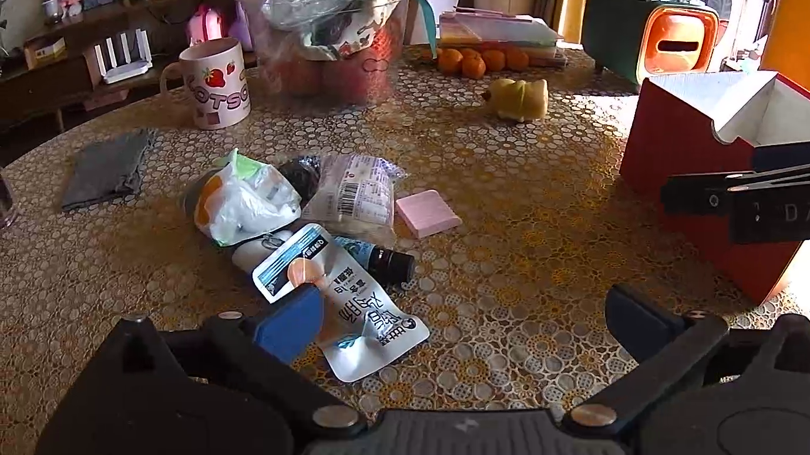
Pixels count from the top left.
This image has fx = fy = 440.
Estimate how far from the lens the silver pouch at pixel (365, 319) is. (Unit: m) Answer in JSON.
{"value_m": 0.259}

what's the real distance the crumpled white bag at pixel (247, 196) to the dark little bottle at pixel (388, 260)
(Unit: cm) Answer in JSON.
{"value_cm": 11.0}

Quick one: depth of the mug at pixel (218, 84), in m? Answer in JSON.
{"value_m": 0.446}

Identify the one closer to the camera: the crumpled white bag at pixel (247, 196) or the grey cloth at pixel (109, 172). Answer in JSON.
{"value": "crumpled white bag"}

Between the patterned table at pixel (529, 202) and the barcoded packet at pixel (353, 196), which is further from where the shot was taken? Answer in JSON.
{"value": "patterned table"}

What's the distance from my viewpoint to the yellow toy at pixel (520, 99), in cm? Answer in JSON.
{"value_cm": 49.2}

